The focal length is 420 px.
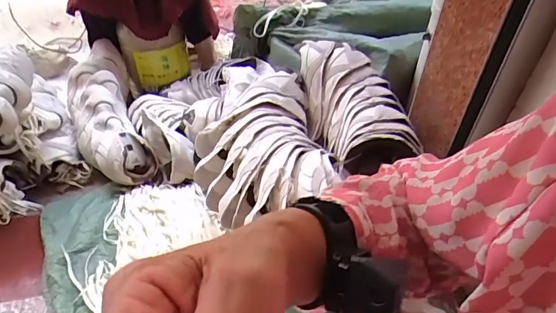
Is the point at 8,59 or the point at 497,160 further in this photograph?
the point at 8,59

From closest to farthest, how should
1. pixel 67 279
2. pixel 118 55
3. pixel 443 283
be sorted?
pixel 443 283 < pixel 67 279 < pixel 118 55

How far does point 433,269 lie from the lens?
0.355 meters

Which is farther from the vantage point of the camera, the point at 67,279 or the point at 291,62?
the point at 291,62

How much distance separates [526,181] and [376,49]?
100.7 centimetres

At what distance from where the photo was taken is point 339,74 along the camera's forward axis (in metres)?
0.931

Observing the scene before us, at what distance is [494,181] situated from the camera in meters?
0.261

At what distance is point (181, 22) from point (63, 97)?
1.800 ft

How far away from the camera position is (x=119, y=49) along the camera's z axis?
1368 millimetres

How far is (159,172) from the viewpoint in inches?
45.91

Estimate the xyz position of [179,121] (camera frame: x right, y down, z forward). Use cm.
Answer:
(-27.5, -9.7, 118.8)

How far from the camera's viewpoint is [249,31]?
135.6 cm

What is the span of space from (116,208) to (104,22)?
1.965 ft

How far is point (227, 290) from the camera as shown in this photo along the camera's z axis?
0.150 metres

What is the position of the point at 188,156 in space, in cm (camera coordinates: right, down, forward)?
(-22.8, 0.0, 108.2)

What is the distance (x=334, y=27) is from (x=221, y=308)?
1309mm

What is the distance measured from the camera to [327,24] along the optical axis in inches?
53.72

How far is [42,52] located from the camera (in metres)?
1.650

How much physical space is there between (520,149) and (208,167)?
0.779 meters

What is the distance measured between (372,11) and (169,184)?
85.5 cm

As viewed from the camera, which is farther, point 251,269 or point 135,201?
point 135,201

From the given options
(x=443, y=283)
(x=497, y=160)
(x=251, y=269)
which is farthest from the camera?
(x=443, y=283)

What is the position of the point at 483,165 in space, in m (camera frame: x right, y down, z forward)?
(0.133, 0.006, 0.273)
